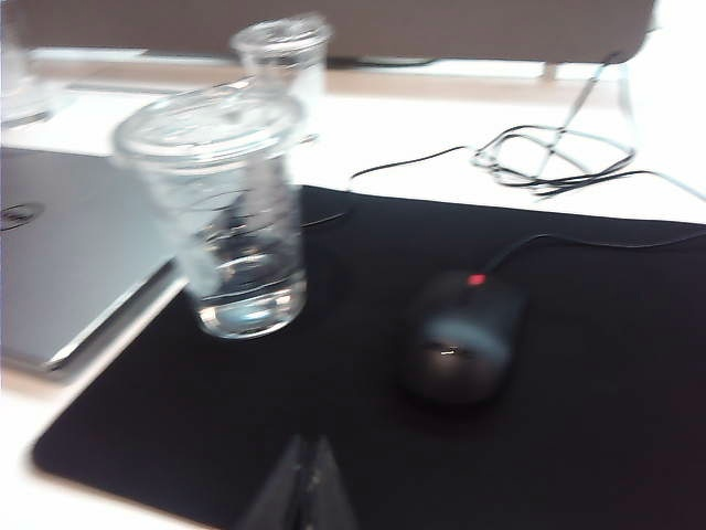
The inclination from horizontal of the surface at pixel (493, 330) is 24°.
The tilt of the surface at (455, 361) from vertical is 69°.
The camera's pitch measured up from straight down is 53°.
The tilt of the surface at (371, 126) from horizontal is 0°.
